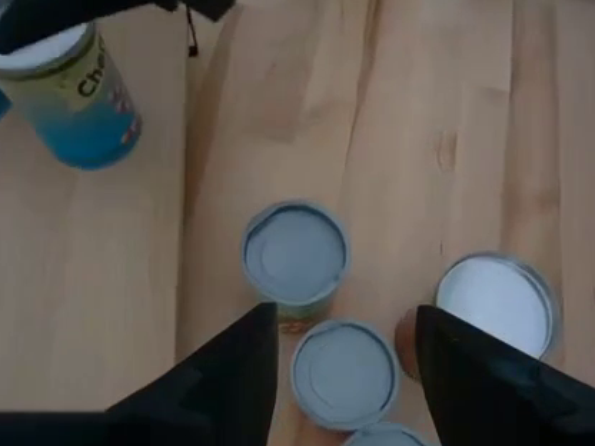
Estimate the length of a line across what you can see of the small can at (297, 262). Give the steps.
Actual size ≈ 6.2 cm
Endpoints: (256, 289), (344, 233)
Size in the image = √((344 − 256)² + (289 − 233)²) = 104 px
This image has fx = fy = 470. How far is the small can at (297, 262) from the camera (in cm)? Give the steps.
Depth = focal length × actual size ÷ size in the image = 470 × 6.2 ÷ 104 = 28.0 cm
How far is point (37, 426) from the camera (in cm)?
3.5
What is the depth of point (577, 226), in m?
0.382
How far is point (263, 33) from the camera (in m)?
0.441
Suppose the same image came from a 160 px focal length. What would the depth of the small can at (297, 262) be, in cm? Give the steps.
Depth = focal length × actual size ÷ size in the image = 160 × 6.2 ÷ 104 = 9.5 cm
